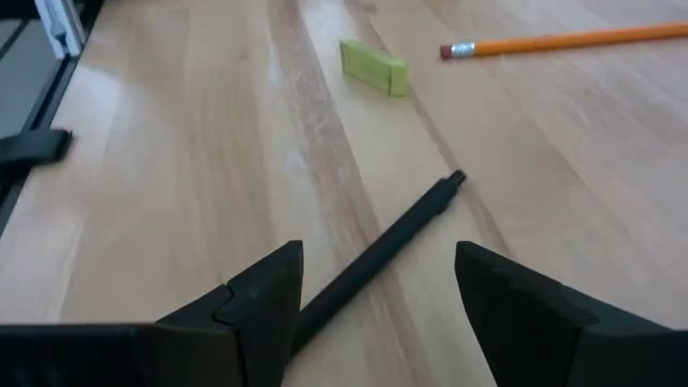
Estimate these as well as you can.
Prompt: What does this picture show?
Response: A black gripper is over a light wooden table with a dark pen-like stick, a small green block and an orange pencil on it.

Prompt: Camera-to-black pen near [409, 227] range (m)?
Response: 0.143

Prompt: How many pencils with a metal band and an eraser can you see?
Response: Just one

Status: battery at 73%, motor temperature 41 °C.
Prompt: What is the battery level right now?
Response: The battery is at 73%.

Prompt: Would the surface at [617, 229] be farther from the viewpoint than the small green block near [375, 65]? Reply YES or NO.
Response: NO

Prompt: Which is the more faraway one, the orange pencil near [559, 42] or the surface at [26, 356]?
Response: orange pencil near [559, 42]

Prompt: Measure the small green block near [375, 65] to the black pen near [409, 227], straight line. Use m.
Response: 0.104

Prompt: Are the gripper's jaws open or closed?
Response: The gripper's jaws are open.

